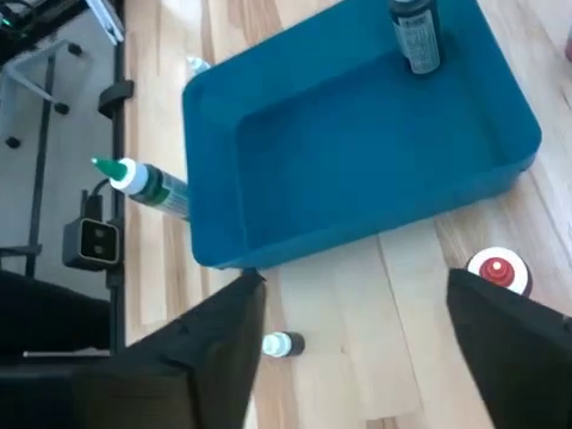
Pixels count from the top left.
If the photo were rotated 90 degrees clockwise, would the red cap @ [495, 269] appear above or below the tiny bottle @ [150, 186]? Format: JSON

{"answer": "below"}

Sweeping a sheet leftward across the whole view, which ends up covered last: the red cap @ [495, 269] or the tiny bottle @ [150, 186]? Format: JSON

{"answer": "the tiny bottle"}

Suppose a cable pulls the red cap @ [495, 269] and the tiny bottle @ [150, 186] toward the lens at the same speed. Does the red cap @ [495, 269] arrive first? Format: JSON

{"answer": "yes"}

